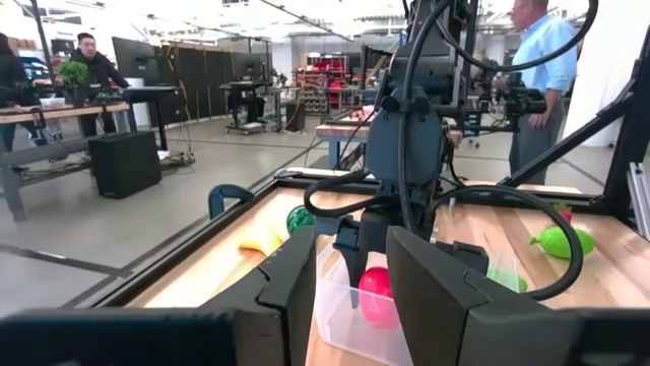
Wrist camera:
> left/right distance from the fingertips to the dark green toy at (299, 218)
5.7 cm to the left
> Tool tip moves 20 cm along its heading. Still short of the dark green toy at (299, 218) afterwards?
yep
